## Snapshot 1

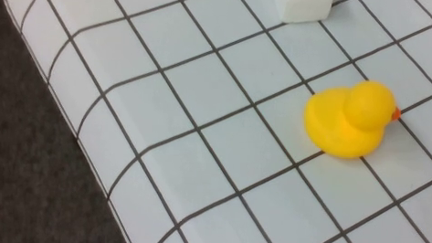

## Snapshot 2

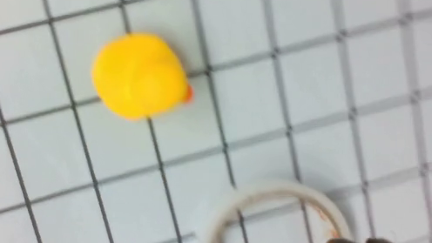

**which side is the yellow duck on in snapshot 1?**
Right.

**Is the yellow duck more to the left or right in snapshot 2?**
Left.

